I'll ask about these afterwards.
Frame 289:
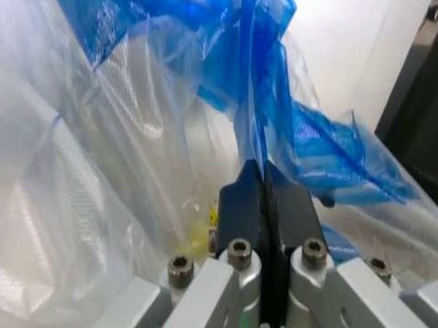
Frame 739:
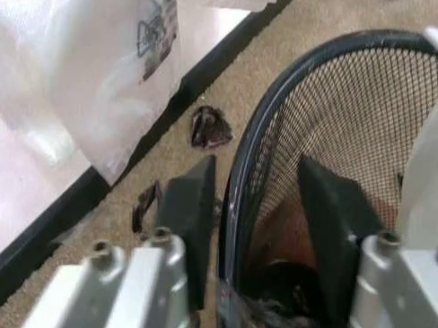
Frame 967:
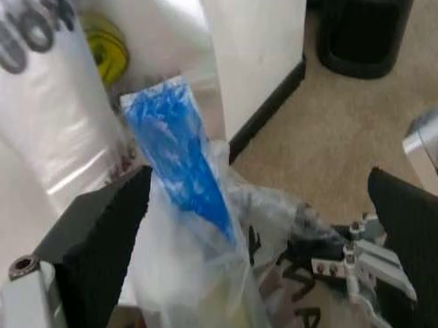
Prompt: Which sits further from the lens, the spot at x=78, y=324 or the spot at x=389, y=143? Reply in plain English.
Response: In terms of distance to the camera, between the spot at x=389, y=143 and the spot at x=78, y=324 the larger belongs to the spot at x=389, y=143.

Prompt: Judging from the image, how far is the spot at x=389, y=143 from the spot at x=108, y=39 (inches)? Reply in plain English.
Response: Measured in 3D, the distance from the spot at x=389, y=143 to the spot at x=108, y=39 is 25.7 in.

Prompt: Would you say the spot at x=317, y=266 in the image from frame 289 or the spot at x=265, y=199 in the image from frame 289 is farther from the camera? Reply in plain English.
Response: Comparing the spot at x=265, y=199 in the image from frame 289 and the spot at x=317, y=266 in the image from frame 289, the more distant object is the spot at x=265, y=199 in the image from frame 289.

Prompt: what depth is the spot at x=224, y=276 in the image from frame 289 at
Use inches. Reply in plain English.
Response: As far as I can tell, the spot at x=224, y=276 in the image from frame 289 is 3.0 in from the camera.

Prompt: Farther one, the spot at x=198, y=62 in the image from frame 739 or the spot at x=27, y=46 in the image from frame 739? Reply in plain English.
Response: For the spot at x=198, y=62 in the image from frame 739 versus the spot at x=27, y=46 in the image from frame 739, the deeper object is the spot at x=198, y=62 in the image from frame 739.

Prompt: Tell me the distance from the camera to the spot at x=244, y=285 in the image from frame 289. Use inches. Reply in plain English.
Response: The camera depth at the spot at x=244, y=285 in the image from frame 289 is 3.3 in.

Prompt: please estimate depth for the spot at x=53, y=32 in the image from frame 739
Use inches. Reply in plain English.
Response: Measured from the camera, the spot at x=53, y=32 in the image from frame 739 is 5.7 in away.

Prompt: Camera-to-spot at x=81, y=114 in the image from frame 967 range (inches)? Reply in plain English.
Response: The camera is separated from the spot at x=81, y=114 in the image from frame 967 by 12.3 in.

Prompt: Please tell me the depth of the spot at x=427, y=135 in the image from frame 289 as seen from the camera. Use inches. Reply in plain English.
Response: As far as I can tell, the spot at x=427, y=135 in the image from frame 289 is 22.5 in from the camera.

